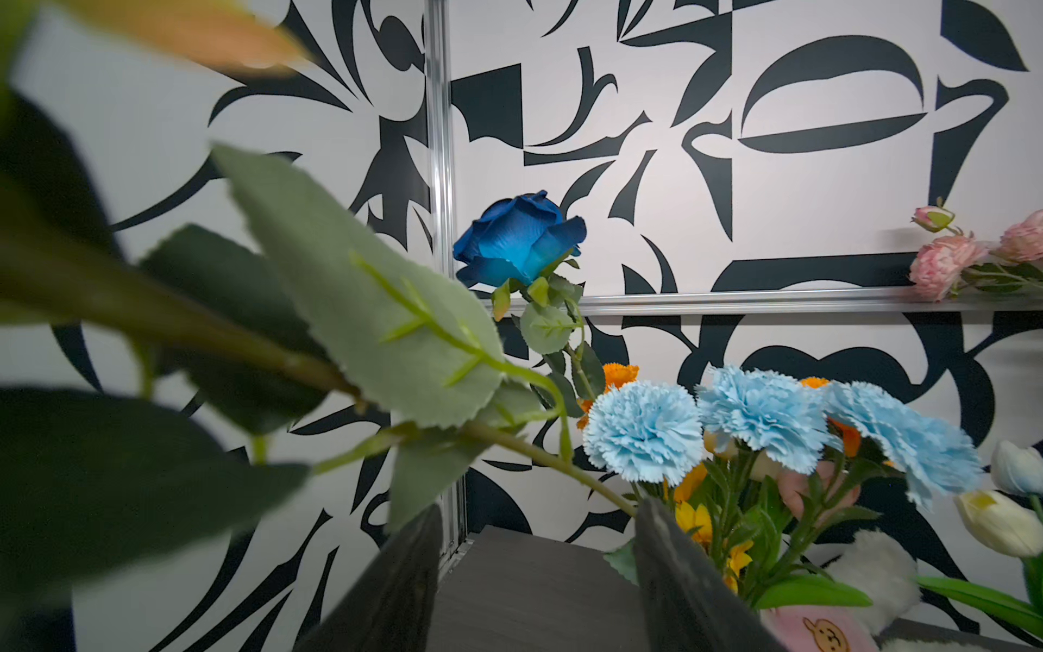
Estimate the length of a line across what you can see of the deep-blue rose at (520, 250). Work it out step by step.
Physical span ≈ 4.5 cm
Opposite edges: (493, 204), (537, 277)
Span in pixels = sqrt((537 - 493)^2 + (277 - 204)^2) = 85 px
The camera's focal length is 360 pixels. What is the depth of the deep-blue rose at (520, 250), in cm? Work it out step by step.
Depth = focal length * physical span / span in pixels = 360 * 4.5 / 85 = 19.1 cm
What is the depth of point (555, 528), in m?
0.661
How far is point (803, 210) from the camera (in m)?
0.519
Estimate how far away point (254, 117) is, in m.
0.381
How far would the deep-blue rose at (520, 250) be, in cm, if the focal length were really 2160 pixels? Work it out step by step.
Depth = focal length * physical span / span in pixels = 2160 * 4.5 / 85 = 114.4 cm
